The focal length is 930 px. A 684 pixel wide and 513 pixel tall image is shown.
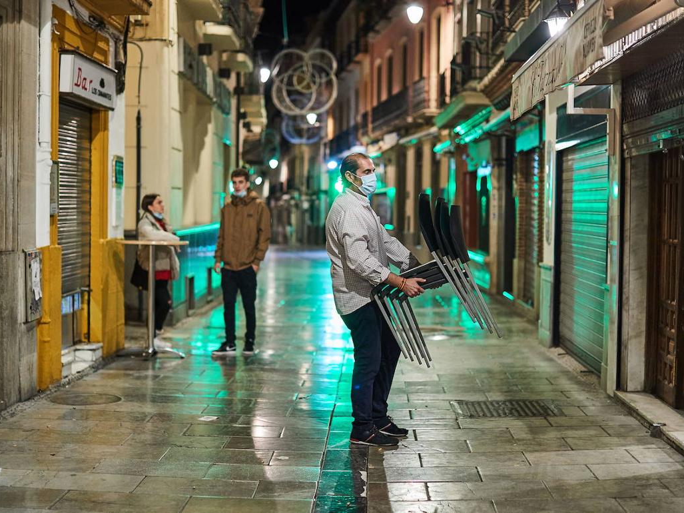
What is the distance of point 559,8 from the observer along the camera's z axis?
30.7ft

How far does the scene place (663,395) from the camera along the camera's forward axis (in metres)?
7.39

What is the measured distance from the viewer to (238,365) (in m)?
9.55

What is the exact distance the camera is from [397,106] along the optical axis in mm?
28005

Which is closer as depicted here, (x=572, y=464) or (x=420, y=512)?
(x=420, y=512)

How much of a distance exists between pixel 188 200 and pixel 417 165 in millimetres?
12514

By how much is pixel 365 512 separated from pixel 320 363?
476cm

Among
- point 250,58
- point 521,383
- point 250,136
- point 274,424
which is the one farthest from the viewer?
point 250,136

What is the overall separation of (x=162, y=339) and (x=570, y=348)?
15.9ft

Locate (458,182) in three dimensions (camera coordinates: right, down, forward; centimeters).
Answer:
(272, -172, 2181)

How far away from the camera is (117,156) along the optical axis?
1004 centimetres

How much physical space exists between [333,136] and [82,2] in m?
38.1

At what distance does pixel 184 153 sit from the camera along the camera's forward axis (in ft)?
52.9

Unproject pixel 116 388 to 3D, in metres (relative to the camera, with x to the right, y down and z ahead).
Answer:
(-1.99, 1.17, 8.27)

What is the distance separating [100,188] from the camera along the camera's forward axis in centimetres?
970

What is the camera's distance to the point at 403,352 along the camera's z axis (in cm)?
631

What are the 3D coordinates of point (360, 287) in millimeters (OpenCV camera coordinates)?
(125, 207, 6241)

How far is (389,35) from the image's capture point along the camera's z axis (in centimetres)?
3151

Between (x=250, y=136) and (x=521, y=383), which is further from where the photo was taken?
(x=250, y=136)

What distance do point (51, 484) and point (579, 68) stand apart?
411cm

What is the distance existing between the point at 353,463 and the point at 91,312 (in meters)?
4.60

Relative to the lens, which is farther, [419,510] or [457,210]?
[457,210]

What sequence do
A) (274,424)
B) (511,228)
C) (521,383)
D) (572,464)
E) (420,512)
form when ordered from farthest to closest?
(511,228)
(521,383)
(274,424)
(572,464)
(420,512)
